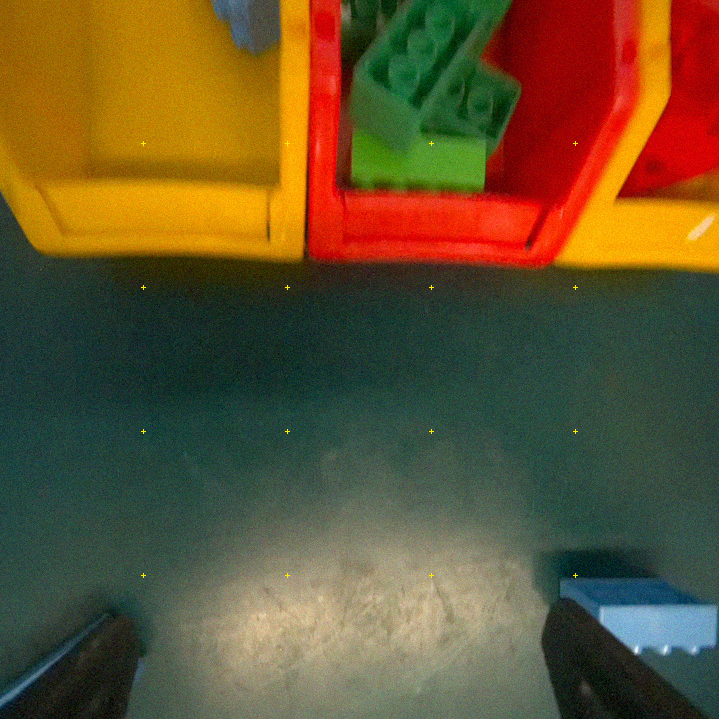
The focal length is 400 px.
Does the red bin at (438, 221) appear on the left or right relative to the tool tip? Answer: To reach the red bin at (438, 221), the hand has to go right.
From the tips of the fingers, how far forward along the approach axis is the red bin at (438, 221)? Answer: The approach depth from the fingertips to the red bin at (438, 221) is about 126 mm.
